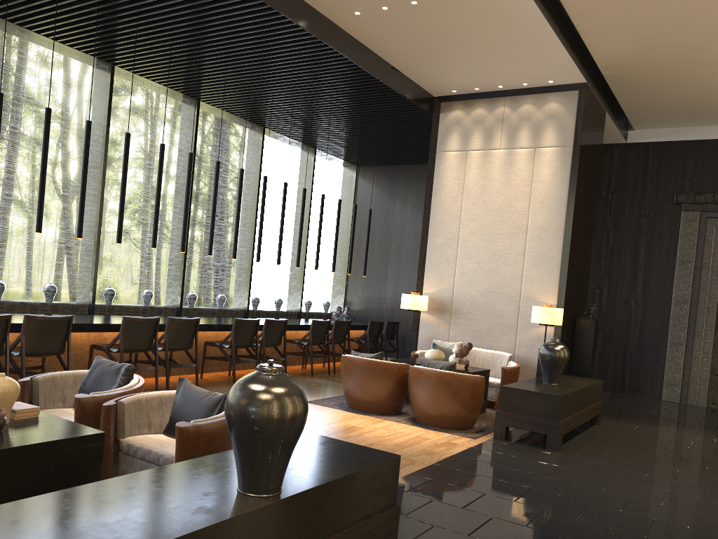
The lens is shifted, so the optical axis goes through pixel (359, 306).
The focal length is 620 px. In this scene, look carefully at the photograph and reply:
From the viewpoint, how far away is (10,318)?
532cm

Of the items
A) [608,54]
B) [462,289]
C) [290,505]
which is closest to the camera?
[290,505]

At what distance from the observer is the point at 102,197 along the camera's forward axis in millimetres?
8169

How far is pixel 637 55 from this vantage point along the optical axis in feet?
24.2

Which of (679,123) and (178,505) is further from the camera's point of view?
(679,123)

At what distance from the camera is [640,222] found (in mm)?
10233

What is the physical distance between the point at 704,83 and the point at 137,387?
7958 millimetres

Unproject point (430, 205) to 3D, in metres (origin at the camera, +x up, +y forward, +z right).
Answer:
(1.45, 8.95, 1.04)

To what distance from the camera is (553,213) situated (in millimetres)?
8008

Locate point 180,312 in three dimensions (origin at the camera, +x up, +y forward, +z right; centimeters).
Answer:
(-10, 947, -272)

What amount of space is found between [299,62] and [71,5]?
2.48 metres

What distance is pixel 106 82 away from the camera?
26.7 feet

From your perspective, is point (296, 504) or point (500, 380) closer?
point (296, 504)

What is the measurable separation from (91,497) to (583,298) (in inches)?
309

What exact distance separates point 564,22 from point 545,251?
2715mm

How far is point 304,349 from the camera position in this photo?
29.8 ft

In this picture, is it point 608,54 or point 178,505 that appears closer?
point 178,505

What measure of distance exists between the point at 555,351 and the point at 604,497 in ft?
7.11

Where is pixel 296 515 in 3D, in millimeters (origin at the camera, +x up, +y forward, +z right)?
(-792, 2351, -235)

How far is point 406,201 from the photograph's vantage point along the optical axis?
1257cm

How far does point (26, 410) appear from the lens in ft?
10.1

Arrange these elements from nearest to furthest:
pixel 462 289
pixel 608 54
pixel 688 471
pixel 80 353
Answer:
pixel 688 471, pixel 80 353, pixel 608 54, pixel 462 289

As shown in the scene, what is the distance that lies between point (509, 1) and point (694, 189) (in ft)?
18.4
